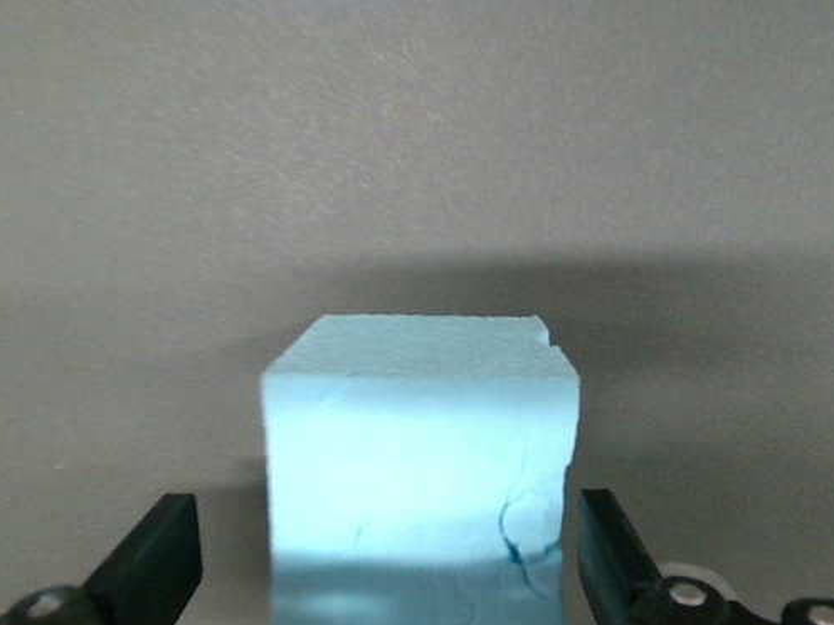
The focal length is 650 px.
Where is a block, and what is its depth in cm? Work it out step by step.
Position in the image: (421, 432)
Endpoints: (269, 499), (562, 499)
Apparent size = 562 − 269 = 293 px
Actual size ≈ 5.2 cm
Distance from the camera = focal length × actual size / apparent size = 650 × 5.2 / 293 = 11.5 cm
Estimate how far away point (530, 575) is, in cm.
11.6
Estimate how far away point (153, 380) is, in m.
0.174
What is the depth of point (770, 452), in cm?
16.9
